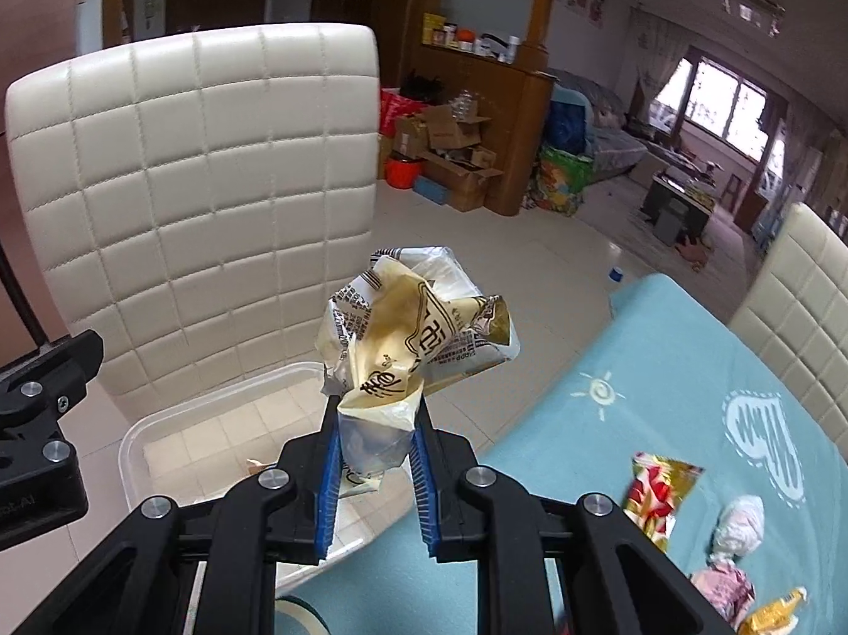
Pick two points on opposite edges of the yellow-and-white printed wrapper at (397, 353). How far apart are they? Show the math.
Physical size ≈ 4.2 cm
Edge pixels: (339, 291), (433, 391)
Size in pixels = √((433 - 339)² + (391 - 291)²) = 137 px
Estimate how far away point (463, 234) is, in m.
1.930
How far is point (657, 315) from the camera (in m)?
0.337
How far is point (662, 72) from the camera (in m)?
3.461
